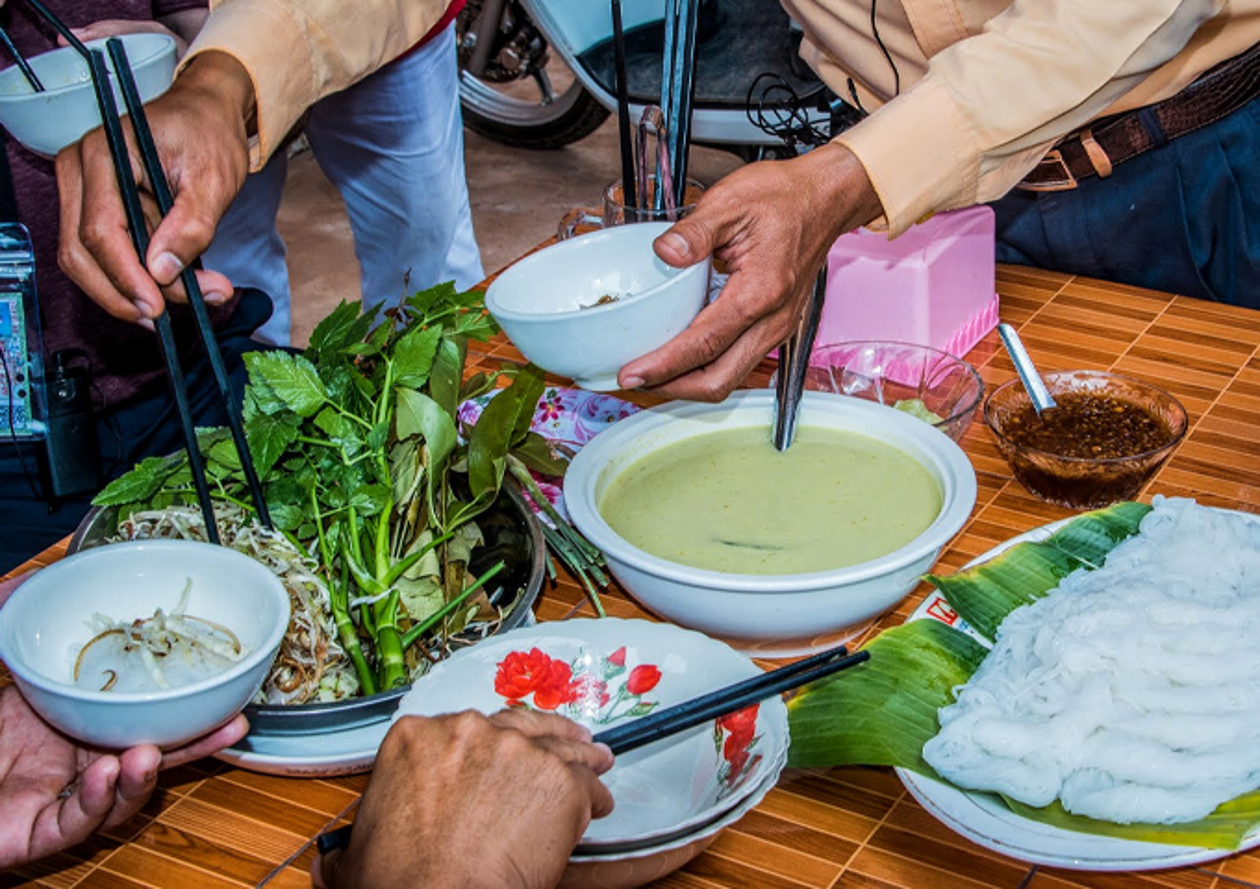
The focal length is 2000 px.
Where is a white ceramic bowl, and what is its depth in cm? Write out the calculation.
Pixel: (769, 595)
Opposite edges: (573, 517), (955, 532)
Apparent span = sqrt((955 - 573)**2 + (532 - 517)**2) = 382 px
Actual span ~ 19.4 cm
Depth = focal length * actual span / apparent span = 2000 * 19.4 / 382 = 101.6 cm
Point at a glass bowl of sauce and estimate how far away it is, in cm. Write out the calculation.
Pixel: (1086, 436)
Opposite edges: (994, 438), (1184, 434)
Apparent span = sqrt((1184 - 994)**2 + (438 - 434)**2) = 190 px
Actual span ~ 11.2 cm
Depth = focal length * actual span / apparent span = 2000 * 11.2 / 190 = 117.9 cm
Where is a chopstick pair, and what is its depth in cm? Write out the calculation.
Pixel: (688, 712)
Opposite edges: (315, 845), (866, 651)
Apparent span = sqrt((866 - 315)**2 + (845 - 651)**2) = 584 px
Actual span ~ 26.1 cm
Depth = focal length * actual span / apparent span = 2000 * 26.1 / 584 = 89.4 cm
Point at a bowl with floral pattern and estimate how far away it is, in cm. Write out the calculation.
Pixel: (617, 697)
Opposite edges: (458, 652), (777, 771)
Apparent span = sqrt((777 - 458)**2 + (771 - 652)**2) = 340 px
Actual span ~ 16.3 cm
Depth = focal length * actual span / apparent span = 2000 * 16.3 / 340 = 95.9 cm
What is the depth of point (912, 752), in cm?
93.8
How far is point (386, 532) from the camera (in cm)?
103.9
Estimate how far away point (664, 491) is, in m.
1.103
